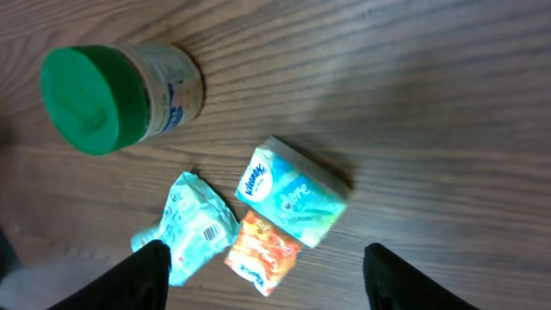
1. Measuring the gap starting at the green-lidded jar at (123,89) and ending at the gripper, which direction would the ruler point, from the camera's view, left or right?
Right.
2. After a quarter turn clockwise of the image, which of the green-lidded jar at (123,89) or the teal packet at (289,189) lies closer to the left edge?
The teal packet.
3. From the camera's perspective, is 'to the left of the teal packet at (289,189)' a wrong description of where the green-lidded jar at (123,89) is?
No.
4. Scanning the photo from top to bottom, which of the green-lidded jar at (123,89) or the teal packet at (289,189) would you reach last?
The teal packet.
